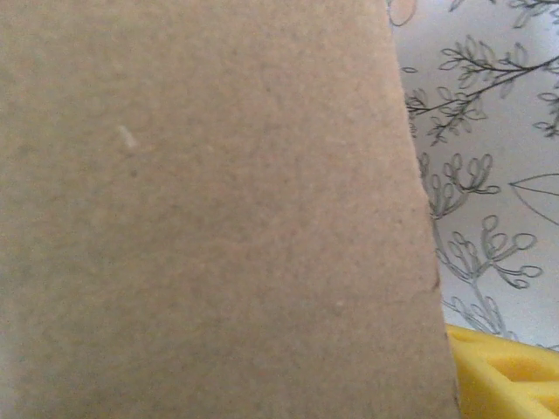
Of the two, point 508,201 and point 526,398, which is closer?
point 526,398

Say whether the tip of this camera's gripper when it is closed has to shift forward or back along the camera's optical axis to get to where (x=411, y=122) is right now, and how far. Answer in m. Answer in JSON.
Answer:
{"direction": "forward", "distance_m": 0.017}

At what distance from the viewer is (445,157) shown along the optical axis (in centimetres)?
10.3

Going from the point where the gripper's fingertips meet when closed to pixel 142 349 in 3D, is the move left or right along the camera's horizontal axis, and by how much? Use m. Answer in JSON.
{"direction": "left", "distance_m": 0.022}

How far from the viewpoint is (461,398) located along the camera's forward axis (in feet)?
0.21

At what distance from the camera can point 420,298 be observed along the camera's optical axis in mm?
62

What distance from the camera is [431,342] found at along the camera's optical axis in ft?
0.20

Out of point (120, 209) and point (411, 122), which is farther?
point (411, 122)

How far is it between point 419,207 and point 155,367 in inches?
2.03

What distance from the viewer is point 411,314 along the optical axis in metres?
0.06

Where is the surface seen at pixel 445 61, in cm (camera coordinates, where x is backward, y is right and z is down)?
(-9.3, 4.5, -4.1)

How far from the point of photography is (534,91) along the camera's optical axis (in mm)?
75

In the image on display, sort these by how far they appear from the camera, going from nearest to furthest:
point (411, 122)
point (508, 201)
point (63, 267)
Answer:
1. point (63, 267)
2. point (508, 201)
3. point (411, 122)

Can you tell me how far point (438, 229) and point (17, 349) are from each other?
11.3 cm

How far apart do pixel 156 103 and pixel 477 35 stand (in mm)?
79

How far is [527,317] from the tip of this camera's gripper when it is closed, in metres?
0.07

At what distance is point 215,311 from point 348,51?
4.8cm

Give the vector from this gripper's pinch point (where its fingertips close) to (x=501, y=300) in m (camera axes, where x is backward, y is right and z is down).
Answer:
(-0.007, 0.064, -0.009)

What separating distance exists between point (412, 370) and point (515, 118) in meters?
0.06

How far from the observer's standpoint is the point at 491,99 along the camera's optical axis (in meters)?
0.09

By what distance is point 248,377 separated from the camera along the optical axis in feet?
0.18

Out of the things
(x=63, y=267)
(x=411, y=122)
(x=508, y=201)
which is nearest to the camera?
(x=63, y=267)

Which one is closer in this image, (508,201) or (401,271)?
(401,271)

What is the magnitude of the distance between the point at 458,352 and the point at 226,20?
0.251ft

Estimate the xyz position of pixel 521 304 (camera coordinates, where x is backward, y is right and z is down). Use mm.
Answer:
(-94, 67, 27)

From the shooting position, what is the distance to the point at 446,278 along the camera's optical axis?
118 mm

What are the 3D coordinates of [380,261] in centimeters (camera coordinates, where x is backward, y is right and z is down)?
(-6.0, 1.7, 0.9)
